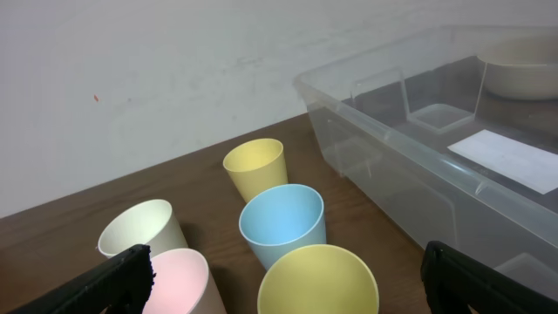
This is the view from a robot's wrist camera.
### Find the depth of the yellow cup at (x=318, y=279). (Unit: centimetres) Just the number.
22.3

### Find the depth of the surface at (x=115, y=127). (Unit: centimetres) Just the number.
60.0

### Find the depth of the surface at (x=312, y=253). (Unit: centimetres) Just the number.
21.4

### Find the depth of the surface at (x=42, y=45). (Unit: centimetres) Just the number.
51.3

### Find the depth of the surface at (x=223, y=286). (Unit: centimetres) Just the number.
31.1

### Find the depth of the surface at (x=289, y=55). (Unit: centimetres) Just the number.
61.1

